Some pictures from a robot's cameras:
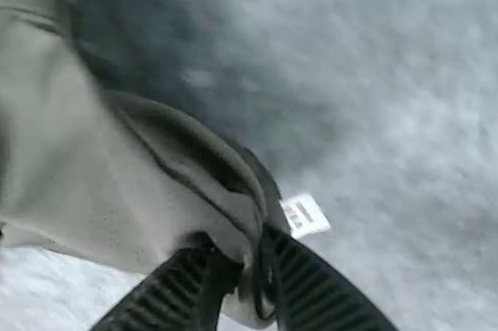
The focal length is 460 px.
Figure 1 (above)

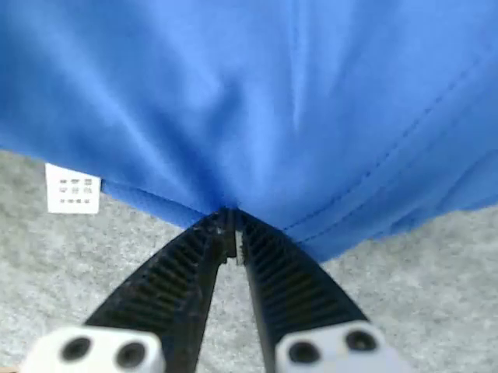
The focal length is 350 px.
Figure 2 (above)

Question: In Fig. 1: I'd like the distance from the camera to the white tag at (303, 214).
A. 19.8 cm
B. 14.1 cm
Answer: A

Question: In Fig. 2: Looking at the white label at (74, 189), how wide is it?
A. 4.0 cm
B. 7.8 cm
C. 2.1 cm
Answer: C

